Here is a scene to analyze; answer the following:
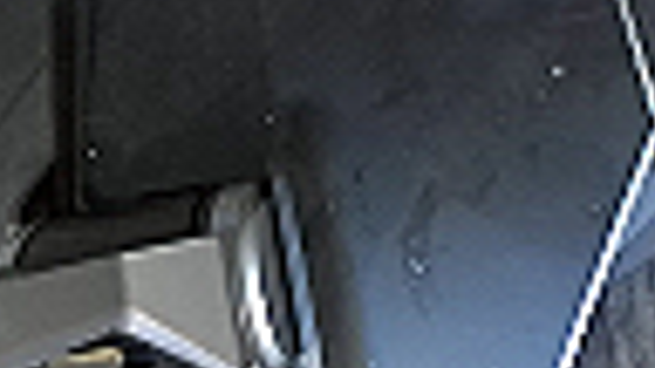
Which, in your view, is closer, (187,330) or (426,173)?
(187,330)

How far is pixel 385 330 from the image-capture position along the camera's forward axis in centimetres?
40.1

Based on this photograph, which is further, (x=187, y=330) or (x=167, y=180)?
(x=167, y=180)

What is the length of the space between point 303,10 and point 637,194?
25.0 centimetres

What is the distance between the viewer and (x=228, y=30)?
48.4 centimetres

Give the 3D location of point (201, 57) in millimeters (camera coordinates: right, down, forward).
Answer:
(-106, -106, 485)

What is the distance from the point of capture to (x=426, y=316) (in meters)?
0.397

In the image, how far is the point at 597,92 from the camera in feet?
1.275

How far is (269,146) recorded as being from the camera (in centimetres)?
45.4

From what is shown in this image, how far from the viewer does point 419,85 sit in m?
0.412

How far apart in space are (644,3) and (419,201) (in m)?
0.418

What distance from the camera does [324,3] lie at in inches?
17.07

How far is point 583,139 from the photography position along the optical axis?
38.7 cm

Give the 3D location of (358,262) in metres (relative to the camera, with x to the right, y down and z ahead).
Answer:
(0.019, 0.052, 0.408)

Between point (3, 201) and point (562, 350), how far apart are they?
1.405ft

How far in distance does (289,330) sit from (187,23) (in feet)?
0.903

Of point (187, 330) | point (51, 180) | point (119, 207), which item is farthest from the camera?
point (51, 180)

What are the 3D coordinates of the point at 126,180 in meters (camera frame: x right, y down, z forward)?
(-0.166, -0.003, 0.477)

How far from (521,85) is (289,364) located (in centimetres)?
23.1

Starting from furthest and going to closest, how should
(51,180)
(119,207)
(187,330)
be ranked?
(51,180) > (119,207) > (187,330)

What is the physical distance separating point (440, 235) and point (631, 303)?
364 millimetres

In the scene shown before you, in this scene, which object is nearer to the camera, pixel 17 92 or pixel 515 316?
pixel 515 316

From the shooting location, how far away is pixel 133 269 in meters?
0.258
